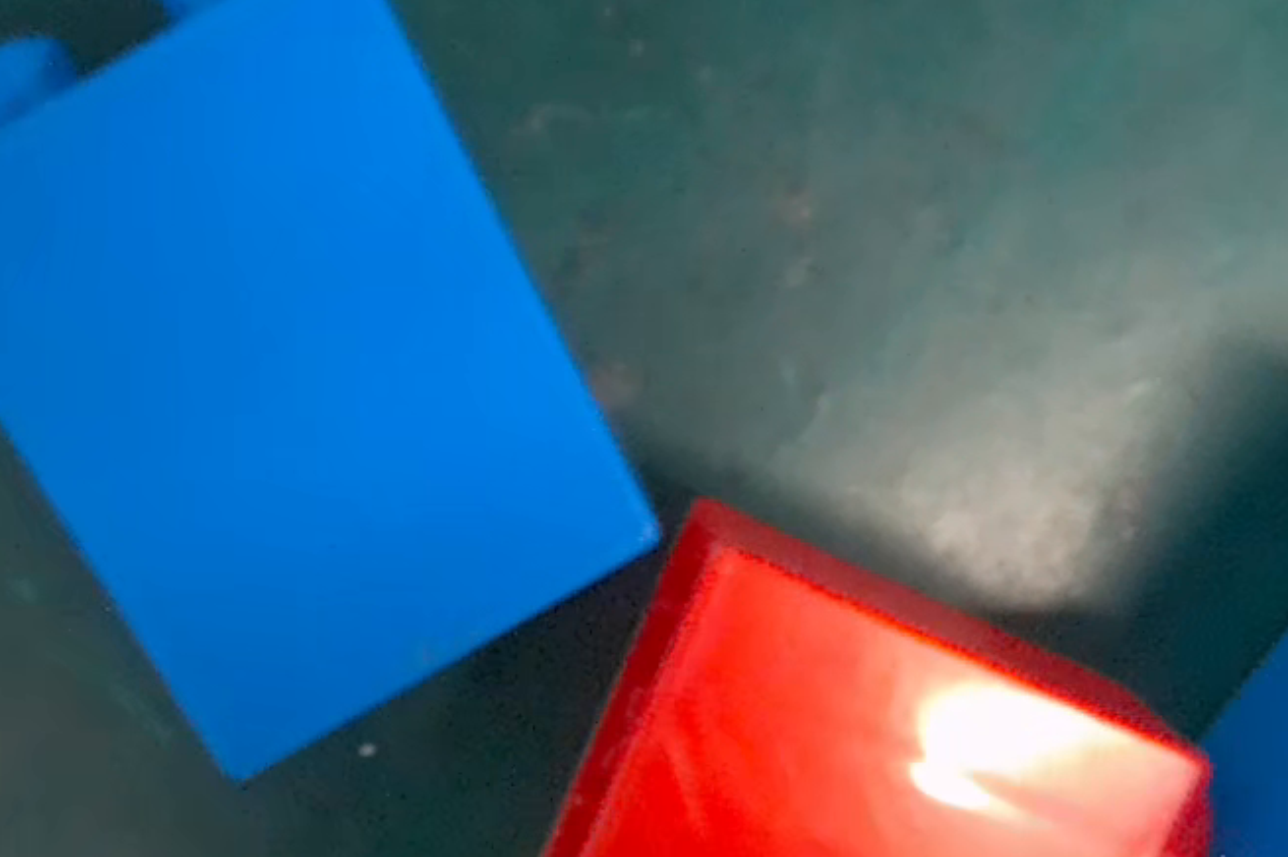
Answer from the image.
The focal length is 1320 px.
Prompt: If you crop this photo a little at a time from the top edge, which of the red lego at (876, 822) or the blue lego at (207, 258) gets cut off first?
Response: the blue lego

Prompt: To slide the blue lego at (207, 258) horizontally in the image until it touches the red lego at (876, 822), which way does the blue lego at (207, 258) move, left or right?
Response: right

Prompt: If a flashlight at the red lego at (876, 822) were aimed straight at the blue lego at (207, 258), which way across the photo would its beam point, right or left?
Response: left

